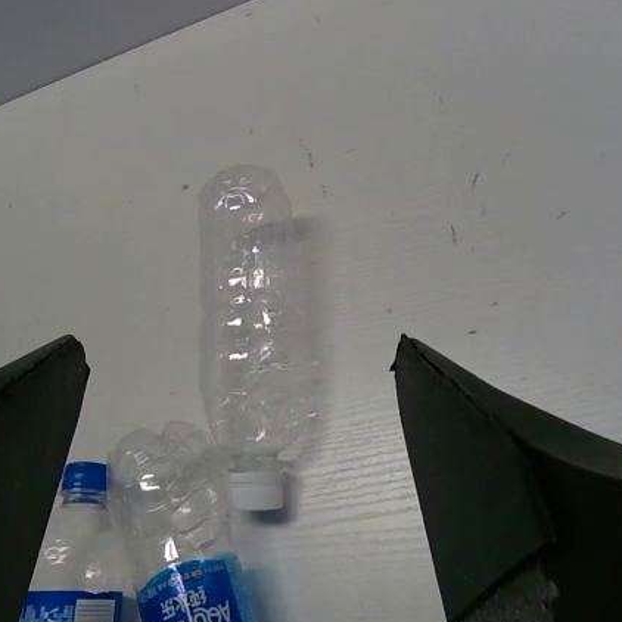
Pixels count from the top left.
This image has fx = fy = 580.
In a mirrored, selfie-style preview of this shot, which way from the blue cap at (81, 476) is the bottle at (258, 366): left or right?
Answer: left
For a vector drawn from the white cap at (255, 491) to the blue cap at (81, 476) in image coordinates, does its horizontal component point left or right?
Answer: left
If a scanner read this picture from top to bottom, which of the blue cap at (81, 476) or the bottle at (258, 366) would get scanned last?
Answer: the blue cap
